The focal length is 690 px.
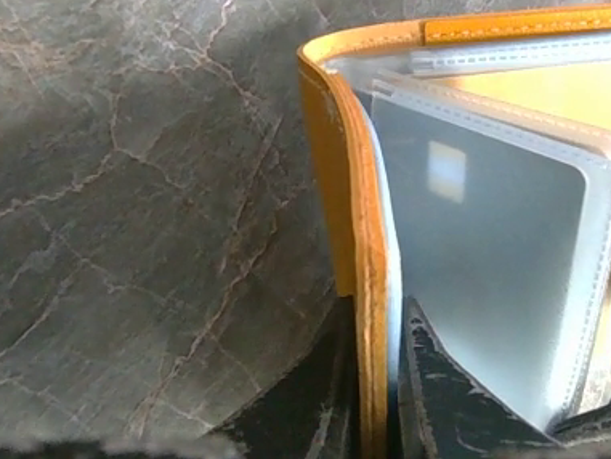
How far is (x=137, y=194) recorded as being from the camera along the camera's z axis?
0.13 meters

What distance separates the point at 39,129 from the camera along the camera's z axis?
0.12 metres

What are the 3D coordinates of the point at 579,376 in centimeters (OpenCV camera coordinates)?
(5.8, 3.1, 14.2)

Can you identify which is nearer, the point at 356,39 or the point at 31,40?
the point at 31,40

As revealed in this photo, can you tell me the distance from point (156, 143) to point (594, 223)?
8.4cm

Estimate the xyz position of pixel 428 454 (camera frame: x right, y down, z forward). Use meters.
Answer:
(0.012, 0.022, 0.068)

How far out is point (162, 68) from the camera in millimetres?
130

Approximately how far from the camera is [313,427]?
8.0cm

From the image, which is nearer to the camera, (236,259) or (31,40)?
(31,40)

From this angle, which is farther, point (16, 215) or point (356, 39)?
point (356, 39)

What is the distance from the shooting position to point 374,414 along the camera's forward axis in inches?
3.78

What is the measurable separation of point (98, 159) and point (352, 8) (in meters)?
0.07

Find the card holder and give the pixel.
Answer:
[348, 172]

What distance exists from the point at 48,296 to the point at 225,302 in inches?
1.54

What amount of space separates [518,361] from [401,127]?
2.21 inches

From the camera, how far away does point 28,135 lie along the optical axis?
0.12 meters

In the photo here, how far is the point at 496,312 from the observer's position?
0.14 metres

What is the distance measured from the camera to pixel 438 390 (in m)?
0.09
